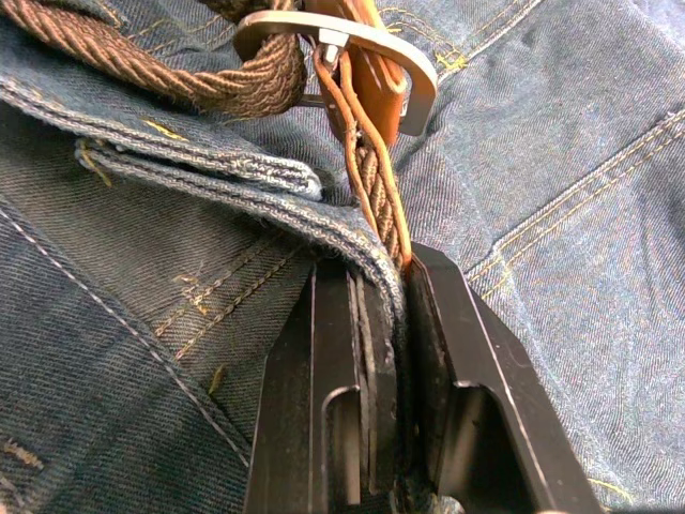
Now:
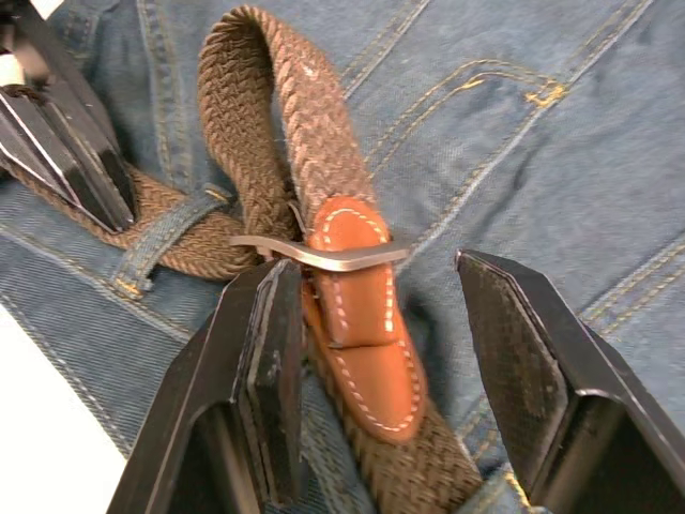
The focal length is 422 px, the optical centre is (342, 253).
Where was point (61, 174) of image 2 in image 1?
out of view
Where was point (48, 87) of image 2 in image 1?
out of view
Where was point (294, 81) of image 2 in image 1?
out of view
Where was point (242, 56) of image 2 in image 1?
out of view
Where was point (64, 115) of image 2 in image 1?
out of view
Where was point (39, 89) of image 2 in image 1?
out of view
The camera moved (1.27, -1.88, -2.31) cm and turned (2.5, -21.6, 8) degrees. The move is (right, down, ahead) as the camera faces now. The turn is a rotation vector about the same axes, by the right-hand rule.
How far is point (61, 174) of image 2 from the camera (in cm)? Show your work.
Match in image 1: out of view, so can't triangulate
Depth ≈ 13.5 cm
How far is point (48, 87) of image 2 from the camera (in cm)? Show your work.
Match in image 1: out of view, so can't triangulate
Depth ≈ 14.0 cm
